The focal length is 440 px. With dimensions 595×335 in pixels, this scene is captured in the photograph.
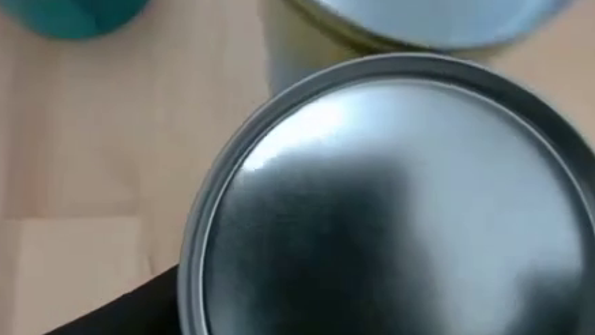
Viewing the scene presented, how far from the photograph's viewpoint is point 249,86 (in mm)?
167

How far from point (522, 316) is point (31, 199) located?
0.522 feet

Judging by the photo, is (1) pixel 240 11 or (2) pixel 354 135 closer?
(2) pixel 354 135

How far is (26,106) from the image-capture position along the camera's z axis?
0.540 feet

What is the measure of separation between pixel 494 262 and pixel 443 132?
0.070 feet

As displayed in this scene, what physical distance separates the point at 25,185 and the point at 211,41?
0.082 metres

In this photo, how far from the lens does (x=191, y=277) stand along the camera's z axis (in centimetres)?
6.4

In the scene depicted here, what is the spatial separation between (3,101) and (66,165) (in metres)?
0.032

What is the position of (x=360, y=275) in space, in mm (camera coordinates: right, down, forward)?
(9, 16, 63)

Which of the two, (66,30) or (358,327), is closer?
(358,327)

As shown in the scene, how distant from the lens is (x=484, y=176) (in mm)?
66

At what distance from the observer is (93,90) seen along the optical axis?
0.166 metres

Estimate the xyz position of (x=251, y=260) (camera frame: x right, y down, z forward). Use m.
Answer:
(-0.007, 0.013, 0.064)

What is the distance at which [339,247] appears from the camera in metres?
0.064

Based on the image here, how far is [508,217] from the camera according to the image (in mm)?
65

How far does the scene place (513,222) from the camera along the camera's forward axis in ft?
0.213

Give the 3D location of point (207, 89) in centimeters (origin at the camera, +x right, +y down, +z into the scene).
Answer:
(-3.2, -2.9, 16.6)

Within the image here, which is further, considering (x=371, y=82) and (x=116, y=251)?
(x=116, y=251)

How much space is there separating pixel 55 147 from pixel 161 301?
0.114 meters

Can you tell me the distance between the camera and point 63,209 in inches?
6.30

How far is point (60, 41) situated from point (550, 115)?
0.165 metres
